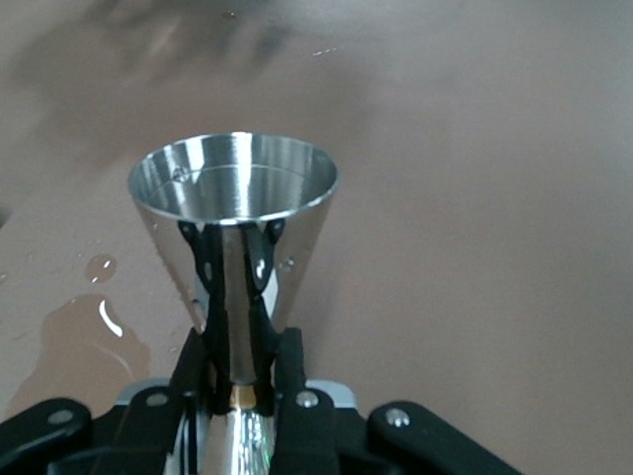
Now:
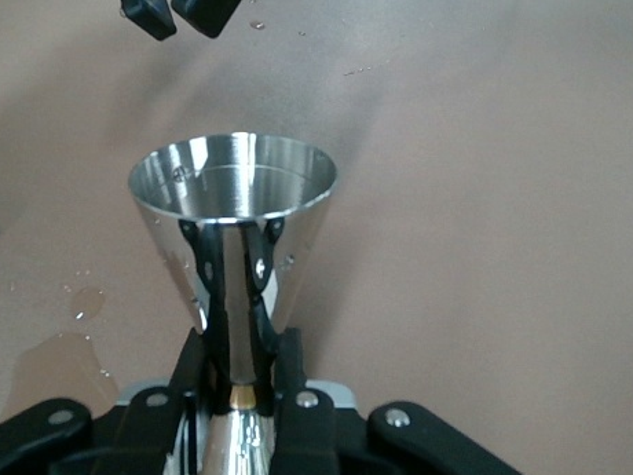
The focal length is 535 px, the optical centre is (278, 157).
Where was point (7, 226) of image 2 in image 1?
[19, 203]
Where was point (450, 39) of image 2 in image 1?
[408, 19]
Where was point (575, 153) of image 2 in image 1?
[527, 115]
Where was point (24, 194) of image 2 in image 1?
[30, 177]
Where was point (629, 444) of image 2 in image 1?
[587, 353]
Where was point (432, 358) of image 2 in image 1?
[414, 295]
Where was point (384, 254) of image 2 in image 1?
[364, 210]
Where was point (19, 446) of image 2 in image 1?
on the gripper
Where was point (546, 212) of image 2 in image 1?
[505, 167]
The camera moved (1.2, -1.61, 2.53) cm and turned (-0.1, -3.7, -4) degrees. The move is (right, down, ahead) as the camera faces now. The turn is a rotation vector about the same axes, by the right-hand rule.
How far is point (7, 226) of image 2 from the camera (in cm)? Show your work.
Same point in image 1: (19, 203)
Lens distortion: small
Corrected for the turn = (19, 203) rotated by (0.1, 3.7, 4) degrees = (58, 184)
Shift in x = 58 - 7 = 51 px
Pixels from centre = 58 - 278 = -220 px
Depth = (focal length * move right - pixels from centre * move ahead) / shift = (535 * 1.2 - (-220) * 2.53) / 51 = (642 - (-556.6)) / 51 = 1198.6 / 51 = 23.5 cm
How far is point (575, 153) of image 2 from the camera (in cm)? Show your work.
Same point in image 1: (527, 115)
Lens distortion: small
Corrected for the turn = (527, 115) rotated by (0.1, 3.7, 4) degrees = (573, 132)
Shift in y = 132 - 153 = -21 px
Pixels from centre = 132 - 157 = -25 px
Depth = (focal length * move down - pixels from centre * move ahead) / shift = (535 * (-1.61) - (-25) * 2.53) / (-21) = (-861.35 - (-63.25)) / (-21) = -798.1 / (-21) = 38.0 cm
